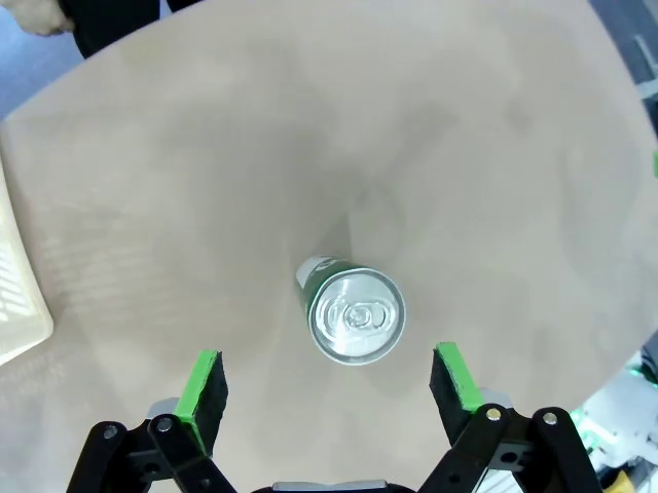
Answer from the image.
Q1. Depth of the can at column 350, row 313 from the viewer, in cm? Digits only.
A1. 19.0

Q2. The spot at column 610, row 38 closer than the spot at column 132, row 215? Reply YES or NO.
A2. NO

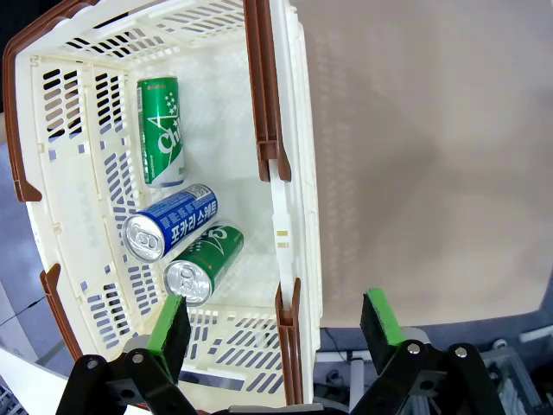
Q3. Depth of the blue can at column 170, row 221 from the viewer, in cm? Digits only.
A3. 29.6

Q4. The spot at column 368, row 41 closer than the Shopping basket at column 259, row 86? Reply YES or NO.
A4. NO

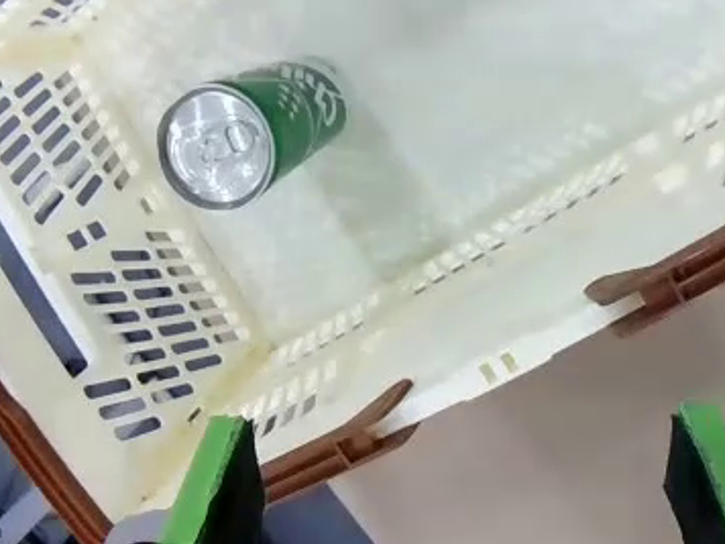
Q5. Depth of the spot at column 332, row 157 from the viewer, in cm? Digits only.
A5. 41.6

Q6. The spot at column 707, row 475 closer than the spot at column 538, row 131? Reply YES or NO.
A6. YES

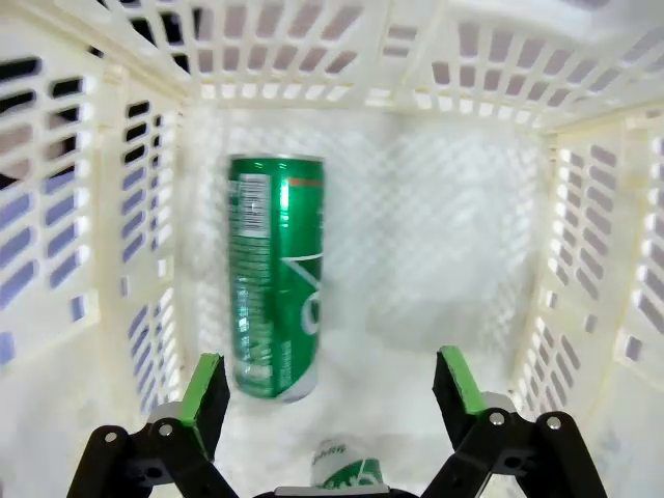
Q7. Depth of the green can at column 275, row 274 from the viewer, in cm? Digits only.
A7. 17.4

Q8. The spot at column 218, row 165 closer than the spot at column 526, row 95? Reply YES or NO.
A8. NO

